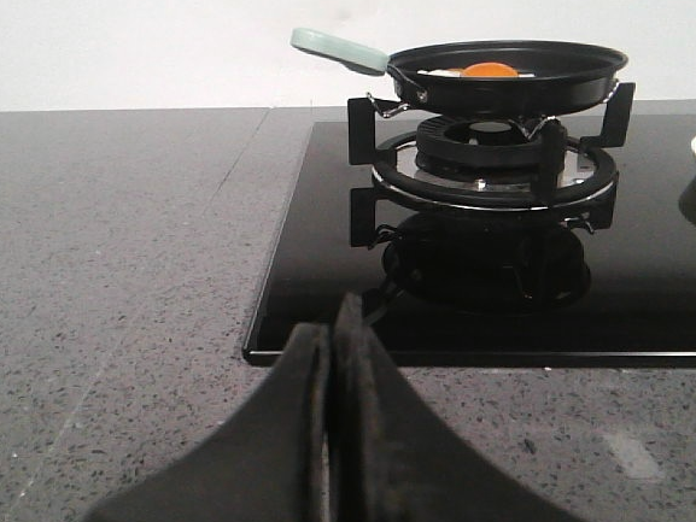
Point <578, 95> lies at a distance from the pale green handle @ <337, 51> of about 6 in.
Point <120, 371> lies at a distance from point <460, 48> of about 15 in.
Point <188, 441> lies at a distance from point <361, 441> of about 6 in.
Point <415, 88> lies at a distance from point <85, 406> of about 11 in.
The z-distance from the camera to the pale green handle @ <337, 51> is 14 in.
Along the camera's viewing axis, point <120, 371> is 10 in out.
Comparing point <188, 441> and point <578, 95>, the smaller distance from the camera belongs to point <188, 441>.
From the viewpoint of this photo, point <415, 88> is 15 in away.
